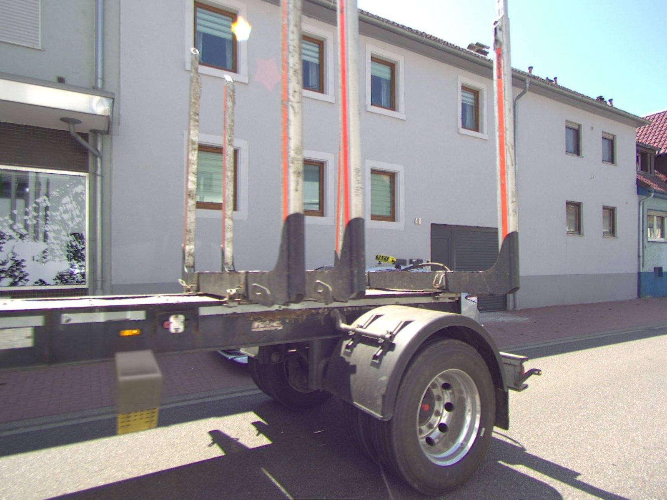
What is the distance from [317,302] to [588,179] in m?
15.7

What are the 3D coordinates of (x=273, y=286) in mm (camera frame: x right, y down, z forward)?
(-511, 294, 3480)

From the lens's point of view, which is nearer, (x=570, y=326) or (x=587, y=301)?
(x=570, y=326)

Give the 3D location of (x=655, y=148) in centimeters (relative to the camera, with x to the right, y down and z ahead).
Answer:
(1660, -504, 2154)

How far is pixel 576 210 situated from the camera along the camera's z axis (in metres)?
15.0

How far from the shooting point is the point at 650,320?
422 inches

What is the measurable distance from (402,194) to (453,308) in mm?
1283

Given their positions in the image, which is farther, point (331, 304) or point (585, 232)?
point (585, 232)

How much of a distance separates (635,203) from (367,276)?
19146 millimetres

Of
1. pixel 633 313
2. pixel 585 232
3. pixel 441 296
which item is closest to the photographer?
pixel 441 296

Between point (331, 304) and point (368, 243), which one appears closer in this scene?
point (368, 243)

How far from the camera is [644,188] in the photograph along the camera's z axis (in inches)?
665

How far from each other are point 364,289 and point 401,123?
105 cm

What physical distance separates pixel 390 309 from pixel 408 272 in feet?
2.41

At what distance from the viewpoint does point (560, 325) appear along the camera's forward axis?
9619 millimetres

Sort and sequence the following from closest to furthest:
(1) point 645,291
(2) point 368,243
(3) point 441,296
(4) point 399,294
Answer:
(2) point 368,243
(4) point 399,294
(3) point 441,296
(1) point 645,291

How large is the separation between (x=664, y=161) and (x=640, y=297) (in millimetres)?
10132

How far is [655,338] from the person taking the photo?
8.22 m

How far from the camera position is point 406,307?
11.3 feet

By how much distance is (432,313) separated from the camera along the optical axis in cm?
345

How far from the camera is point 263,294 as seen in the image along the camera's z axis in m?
3.05

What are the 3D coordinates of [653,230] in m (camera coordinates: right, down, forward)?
(14.25, -0.83, 18.59)

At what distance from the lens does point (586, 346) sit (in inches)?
290
